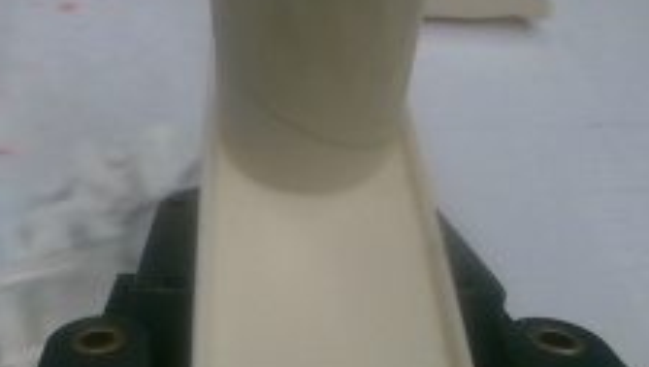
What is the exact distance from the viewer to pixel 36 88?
0.610 ft

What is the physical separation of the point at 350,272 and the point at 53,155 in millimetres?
121

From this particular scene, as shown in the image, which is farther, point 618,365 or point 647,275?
point 647,275

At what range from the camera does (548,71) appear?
10.32 inches

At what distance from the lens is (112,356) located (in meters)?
0.07

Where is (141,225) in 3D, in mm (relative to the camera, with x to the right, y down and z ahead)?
(-50, 11, 166)

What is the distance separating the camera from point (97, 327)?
7.3 centimetres

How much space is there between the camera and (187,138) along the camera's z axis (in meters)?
0.19

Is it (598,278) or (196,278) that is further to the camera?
(598,278)

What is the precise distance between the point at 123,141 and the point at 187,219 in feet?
0.31

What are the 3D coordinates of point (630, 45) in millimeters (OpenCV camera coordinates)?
(127, -58, 290)

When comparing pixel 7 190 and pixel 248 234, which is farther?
pixel 7 190

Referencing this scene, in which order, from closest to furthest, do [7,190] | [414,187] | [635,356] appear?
1. [414,187]
2. [7,190]
3. [635,356]

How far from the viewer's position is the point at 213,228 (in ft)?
0.28

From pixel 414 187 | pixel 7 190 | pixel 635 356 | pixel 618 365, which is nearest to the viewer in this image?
pixel 618 365

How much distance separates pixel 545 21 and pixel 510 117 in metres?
0.07

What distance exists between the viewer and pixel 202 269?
8.1 cm

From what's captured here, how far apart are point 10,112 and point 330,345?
14.4 centimetres

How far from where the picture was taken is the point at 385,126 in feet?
0.33

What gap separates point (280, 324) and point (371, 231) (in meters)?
0.02

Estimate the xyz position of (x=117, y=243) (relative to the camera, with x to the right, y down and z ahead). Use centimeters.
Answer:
(-5.5, 1.6, 16.0)

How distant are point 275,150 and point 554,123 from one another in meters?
0.17

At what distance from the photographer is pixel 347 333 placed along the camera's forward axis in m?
0.08
